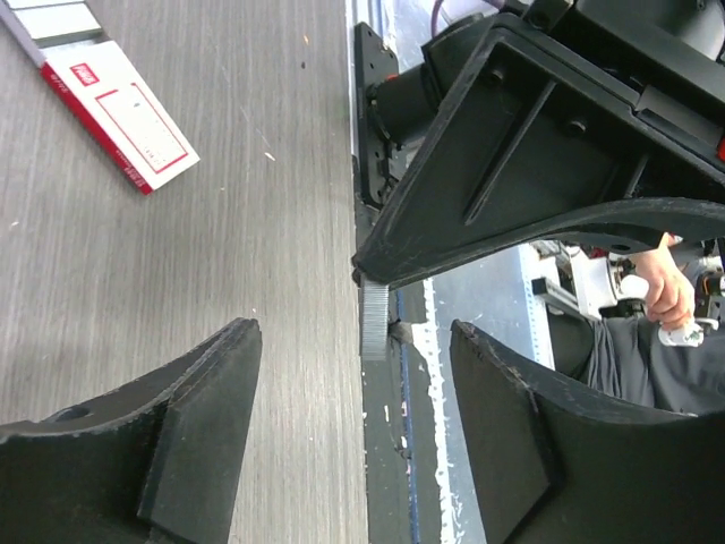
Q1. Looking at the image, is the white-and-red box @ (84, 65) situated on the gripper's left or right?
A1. left

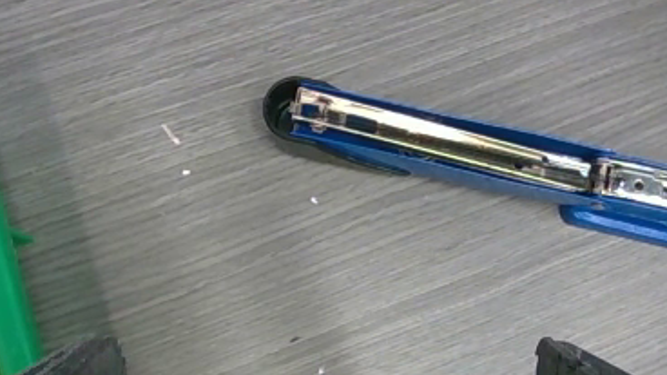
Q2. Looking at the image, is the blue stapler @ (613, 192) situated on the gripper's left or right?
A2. right

